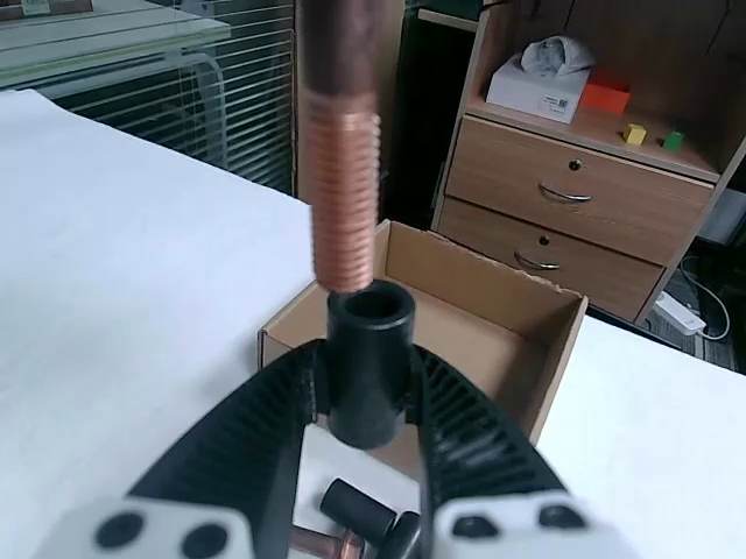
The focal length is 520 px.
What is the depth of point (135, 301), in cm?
36.3
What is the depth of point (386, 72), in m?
1.488
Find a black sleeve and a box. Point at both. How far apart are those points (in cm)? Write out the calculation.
Black sleeve: pixel (371, 367), depth: about 11.8 cm
Box: pixel (490, 316), depth: about 39.6 cm
Gap across the image: about 8.4 cm
Depth gap = 39.6 - 11.8 = 27.8 cm
Total distance = sqrt(gap across the image^2 + depth gap^2) = sqrt(8.4^2 + 27.8^2) = 29.0 cm
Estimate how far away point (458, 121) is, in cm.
118.9
